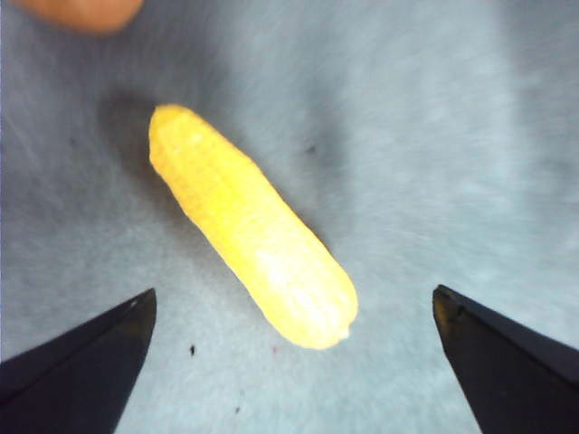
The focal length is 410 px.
the yellow-orange vegetable located at column 298, row 285 measured length	5 inches
camera range to the yellow-orange vegetable located at column 298, row 285	7 inches
